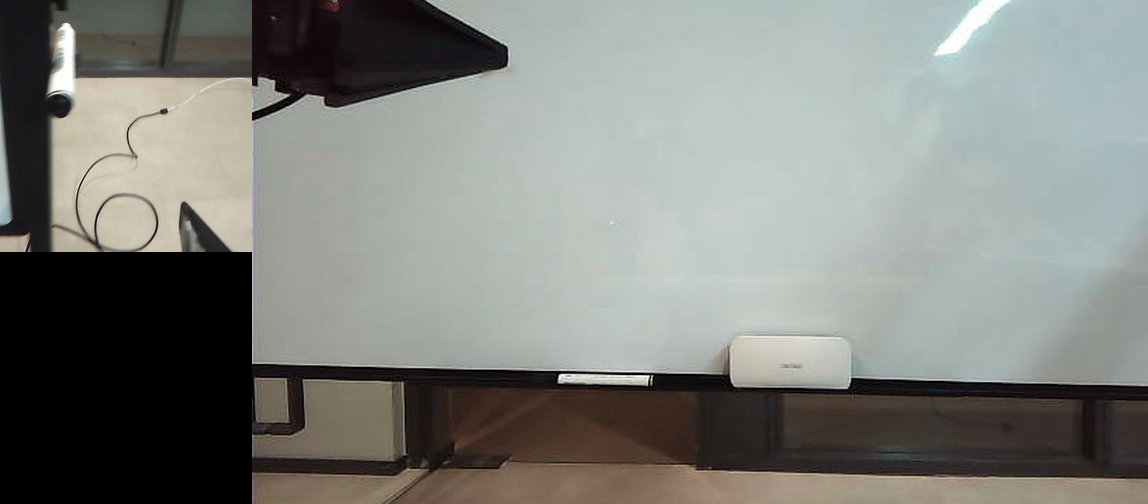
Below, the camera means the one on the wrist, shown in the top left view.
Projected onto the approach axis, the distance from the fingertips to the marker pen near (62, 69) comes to 4.7 inches.
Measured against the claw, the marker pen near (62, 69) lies left.
